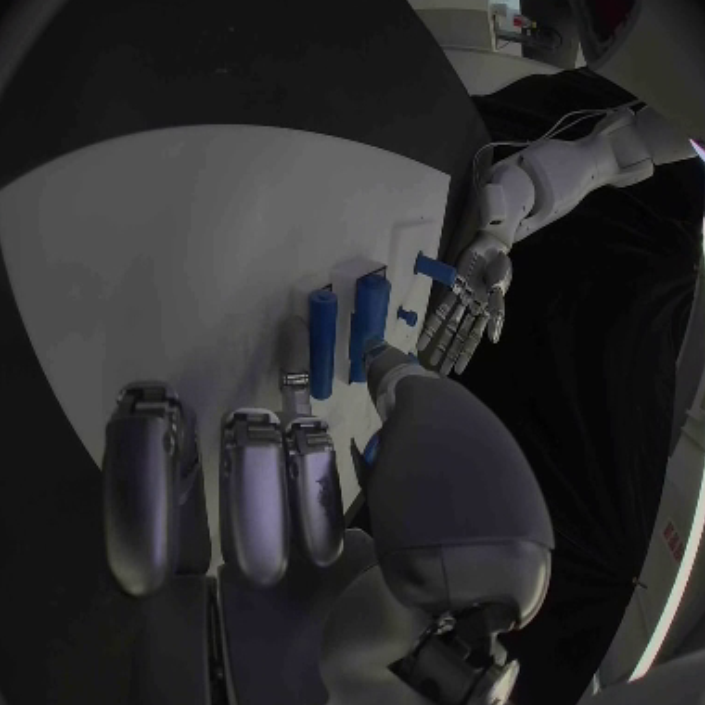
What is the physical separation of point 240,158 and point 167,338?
0.226ft

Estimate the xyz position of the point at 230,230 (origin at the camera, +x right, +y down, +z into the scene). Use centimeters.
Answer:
(-5.3, -4.4, 10.0)

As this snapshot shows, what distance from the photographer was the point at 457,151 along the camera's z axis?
317 mm

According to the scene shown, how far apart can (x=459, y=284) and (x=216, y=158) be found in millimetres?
359

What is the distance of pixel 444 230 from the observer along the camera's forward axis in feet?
1.198

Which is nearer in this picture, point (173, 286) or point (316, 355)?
point (173, 286)

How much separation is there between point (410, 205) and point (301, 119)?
0.152 metres

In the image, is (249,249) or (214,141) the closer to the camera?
(214,141)

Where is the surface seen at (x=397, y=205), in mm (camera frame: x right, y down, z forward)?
(41, -108, 215)

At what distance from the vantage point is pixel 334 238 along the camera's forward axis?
6.29 inches

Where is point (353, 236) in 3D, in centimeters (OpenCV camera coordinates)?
(0.1, -6.7, 17.6)

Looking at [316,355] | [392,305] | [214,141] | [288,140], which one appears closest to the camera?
[214,141]

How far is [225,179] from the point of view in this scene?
0.293ft

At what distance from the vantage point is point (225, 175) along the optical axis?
8.9 centimetres

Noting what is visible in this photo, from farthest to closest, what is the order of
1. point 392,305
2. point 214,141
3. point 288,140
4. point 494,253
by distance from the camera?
point 494,253
point 392,305
point 288,140
point 214,141

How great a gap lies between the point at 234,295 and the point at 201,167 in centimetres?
5.0

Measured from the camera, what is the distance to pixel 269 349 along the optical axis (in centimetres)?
14.3

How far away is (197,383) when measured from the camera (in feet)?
0.349

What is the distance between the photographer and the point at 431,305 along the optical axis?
0.433 m

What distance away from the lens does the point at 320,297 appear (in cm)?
13.3

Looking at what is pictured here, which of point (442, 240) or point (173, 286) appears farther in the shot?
point (442, 240)

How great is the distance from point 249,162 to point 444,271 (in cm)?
21.0

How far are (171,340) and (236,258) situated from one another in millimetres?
41
